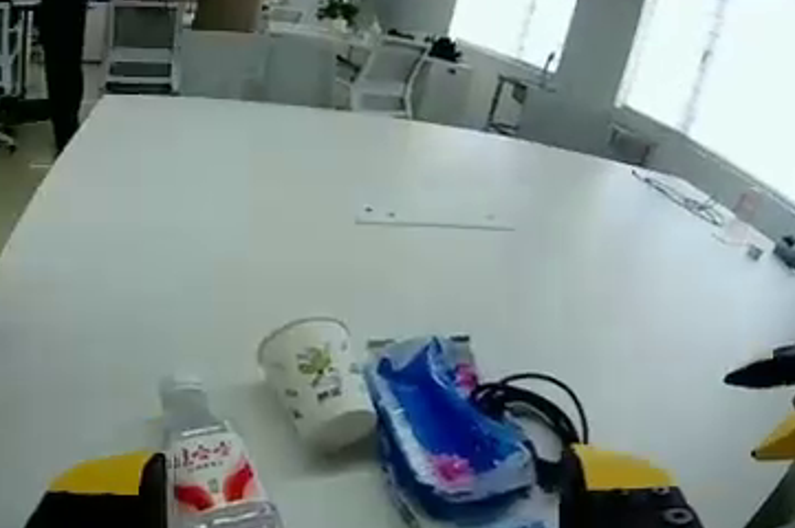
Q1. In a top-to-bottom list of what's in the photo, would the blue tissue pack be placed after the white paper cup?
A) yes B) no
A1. A

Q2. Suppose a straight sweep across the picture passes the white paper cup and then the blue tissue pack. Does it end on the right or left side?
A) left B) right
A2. B

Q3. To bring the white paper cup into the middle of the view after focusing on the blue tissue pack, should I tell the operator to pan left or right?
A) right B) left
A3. B

